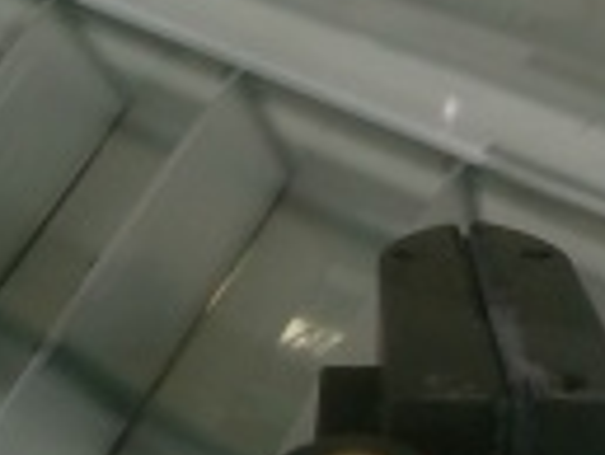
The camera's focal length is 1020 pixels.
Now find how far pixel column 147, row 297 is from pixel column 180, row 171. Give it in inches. 1.0in
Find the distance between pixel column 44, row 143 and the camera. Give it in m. 0.230m
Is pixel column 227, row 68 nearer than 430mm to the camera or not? Yes
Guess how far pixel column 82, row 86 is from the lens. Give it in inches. 9.2in
